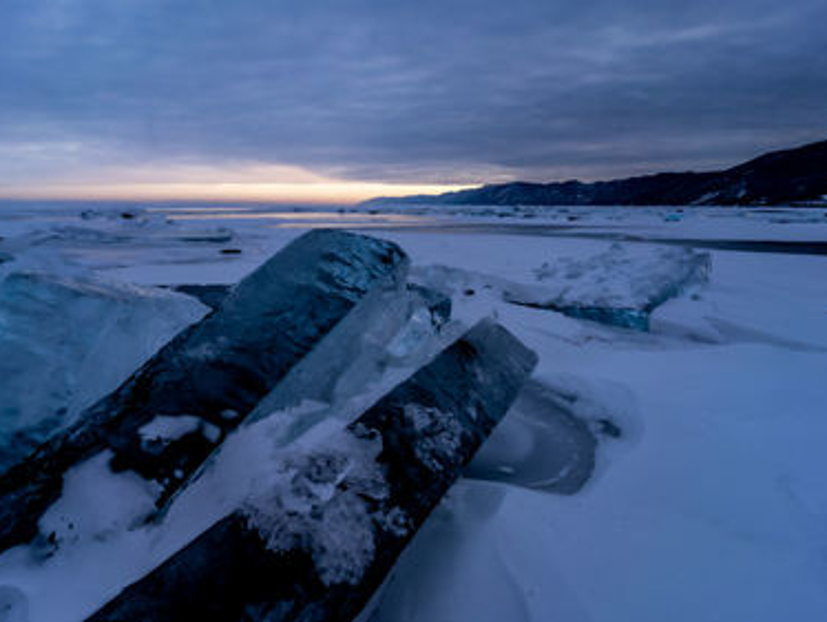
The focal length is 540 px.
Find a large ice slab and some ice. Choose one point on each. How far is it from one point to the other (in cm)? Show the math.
Large ice slab: pixel (589, 282), depth ≈ 371.5 cm
Ice: pixel (341, 499), depth ≈ 92.2 cm
Difference in the image plane ≈ 154.5 cm
Depth difference = 371.5 - 92.2 = 279.3 cm
Straight-line distance = √(difference in the image plane² + depth difference²) = √(154.5² + 279.3²) = 319.2 cm
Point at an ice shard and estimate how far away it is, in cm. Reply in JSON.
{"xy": [40, 368], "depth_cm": 130.9}
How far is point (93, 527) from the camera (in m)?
1.023
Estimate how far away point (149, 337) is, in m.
1.483
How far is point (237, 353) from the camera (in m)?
1.199
